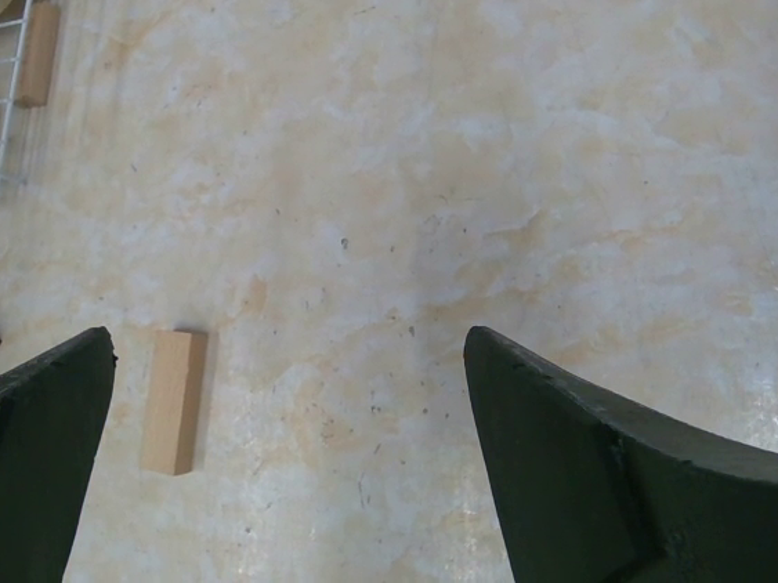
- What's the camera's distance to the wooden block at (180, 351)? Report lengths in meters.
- 0.322 m
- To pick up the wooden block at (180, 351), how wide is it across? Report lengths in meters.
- 0.028 m
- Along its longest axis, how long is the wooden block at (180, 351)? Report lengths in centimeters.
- 7.4 cm
